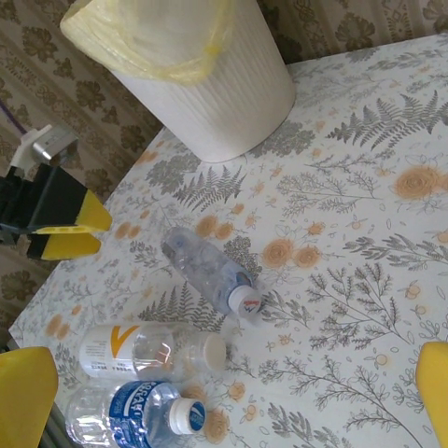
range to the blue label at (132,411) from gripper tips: 30.1 cm.
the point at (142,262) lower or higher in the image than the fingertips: Higher.
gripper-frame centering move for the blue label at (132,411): 9.5 cm to the left and 23.3 cm down.
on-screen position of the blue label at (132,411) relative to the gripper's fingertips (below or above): Below.
